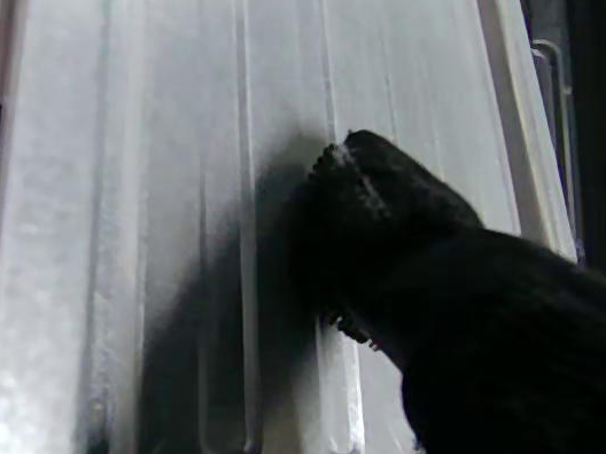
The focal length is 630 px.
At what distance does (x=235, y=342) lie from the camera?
0.331 ft

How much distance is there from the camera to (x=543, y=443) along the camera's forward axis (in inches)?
2.45

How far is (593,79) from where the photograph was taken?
0.884ft

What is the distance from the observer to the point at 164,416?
0.086 metres

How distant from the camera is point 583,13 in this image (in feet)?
0.908

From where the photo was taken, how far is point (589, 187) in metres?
0.263

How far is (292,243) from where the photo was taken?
0.384ft
